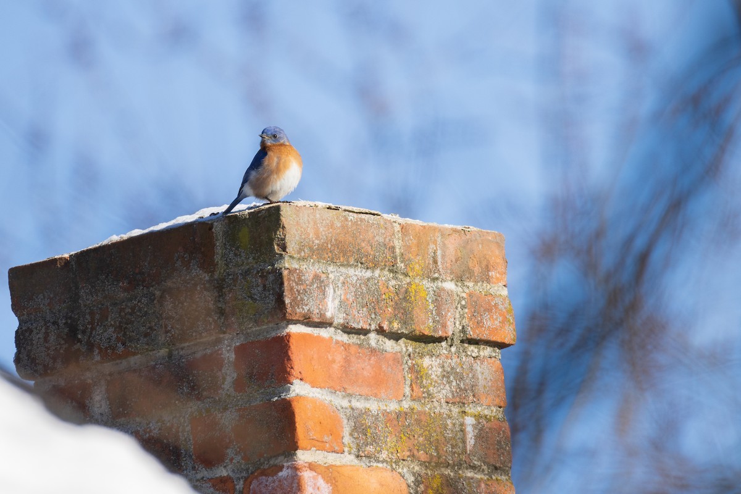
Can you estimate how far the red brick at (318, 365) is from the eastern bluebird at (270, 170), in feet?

roughly 1.9 feet

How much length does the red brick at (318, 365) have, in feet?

roughly 0.6 feet

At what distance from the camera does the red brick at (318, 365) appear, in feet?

roughly 5.0 feet

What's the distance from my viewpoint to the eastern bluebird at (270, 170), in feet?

roughly 6.7 feet

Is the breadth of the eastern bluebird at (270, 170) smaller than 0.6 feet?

yes

